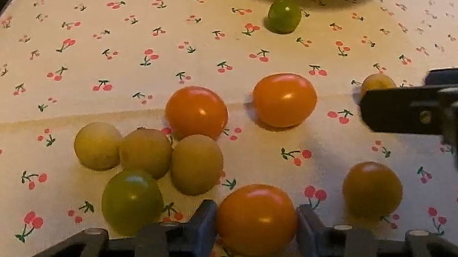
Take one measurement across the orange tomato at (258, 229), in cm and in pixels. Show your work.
True size ≈ 3.0 cm
Endpoints: (243, 187), (268, 254)
Apparent size = sqrt((268 - 243)^2 + (254 - 187)^2) = 72 px
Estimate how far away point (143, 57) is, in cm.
24.1
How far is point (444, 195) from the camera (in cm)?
18.9
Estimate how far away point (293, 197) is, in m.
0.181
